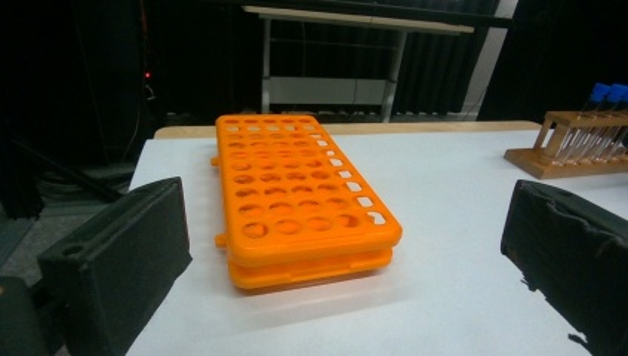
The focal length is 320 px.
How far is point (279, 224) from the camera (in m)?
0.229
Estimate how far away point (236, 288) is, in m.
0.232
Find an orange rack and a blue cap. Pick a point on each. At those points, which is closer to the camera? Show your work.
Orange rack: pixel (314, 229), depth: about 22.7 cm
Blue cap: pixel (600, 89), depth: about 40.2 cm
Compare the depths: 22.7 < 40.2
Closer: orange rack
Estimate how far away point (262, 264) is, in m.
0.209
